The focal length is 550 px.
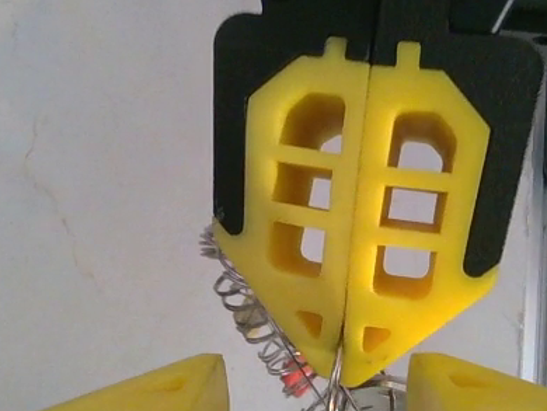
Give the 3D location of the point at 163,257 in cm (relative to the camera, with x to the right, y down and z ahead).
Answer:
(-9.3, 4.3, 47.8)

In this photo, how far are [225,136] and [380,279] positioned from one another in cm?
3.8

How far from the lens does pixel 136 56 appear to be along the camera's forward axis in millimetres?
606

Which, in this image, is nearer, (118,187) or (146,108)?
(118,187)

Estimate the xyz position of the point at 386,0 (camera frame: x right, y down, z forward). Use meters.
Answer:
(0.017, -0.032, 0.082)

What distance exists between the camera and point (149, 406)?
3.00 inches

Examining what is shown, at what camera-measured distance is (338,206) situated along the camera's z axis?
0.095 m

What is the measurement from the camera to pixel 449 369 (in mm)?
83

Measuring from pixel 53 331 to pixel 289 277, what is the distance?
409mm

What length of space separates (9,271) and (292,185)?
45.8 cm

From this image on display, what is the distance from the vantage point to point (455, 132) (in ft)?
0.281

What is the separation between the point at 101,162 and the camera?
53.9 centimetres

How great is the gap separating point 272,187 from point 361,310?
28 mm

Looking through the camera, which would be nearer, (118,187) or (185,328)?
(185,328)

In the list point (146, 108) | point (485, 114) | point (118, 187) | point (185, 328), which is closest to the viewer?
point (485, 114)

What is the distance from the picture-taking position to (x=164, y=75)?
58.6cm

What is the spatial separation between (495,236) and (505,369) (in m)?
0.347

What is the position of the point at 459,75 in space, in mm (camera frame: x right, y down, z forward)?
(29, -20, 83)

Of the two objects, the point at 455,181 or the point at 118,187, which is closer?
the point at 455,181

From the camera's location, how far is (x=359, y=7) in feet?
0.282

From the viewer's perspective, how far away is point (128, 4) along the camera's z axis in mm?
652

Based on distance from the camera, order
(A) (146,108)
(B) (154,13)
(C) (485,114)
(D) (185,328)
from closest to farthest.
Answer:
(C) (485,114) < (D) (185,328) < (A) (146,108) < (B) (154,13)

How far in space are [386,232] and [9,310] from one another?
17.95 inches
